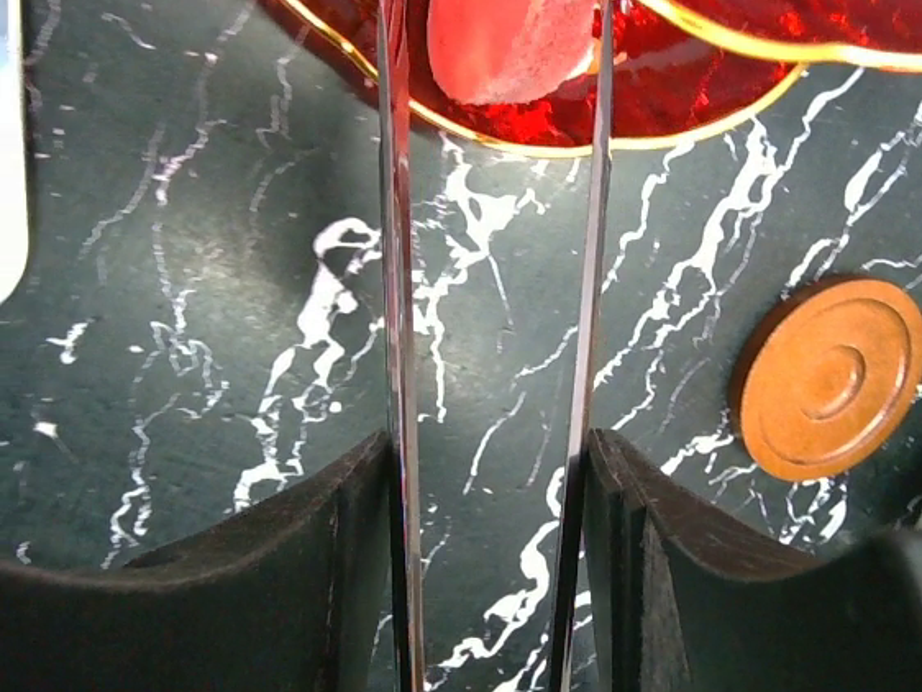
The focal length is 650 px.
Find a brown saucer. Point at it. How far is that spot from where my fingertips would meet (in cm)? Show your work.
Where the fingertips would meet: pixel (491, 439), depth ≈ 14.9 cm
Brown saucer: pixel (829, 369), depth ≈ 32.0 cm
Ahead = object depth - fingertip depth = 32.0 - 14.9 = 17.1 cm
Right of the fingertips ≈ 15.9 cm
Down from the fingertips ≈ -1.5 cm
Distance = sqrt(ahead^2 + right^2 + down^2) = sqrt(17.1^2 + 15.9^2 + (-1.5)^2) = 23.4 cm
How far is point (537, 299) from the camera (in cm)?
26.3
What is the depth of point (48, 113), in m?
0.191
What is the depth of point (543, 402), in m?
0.283
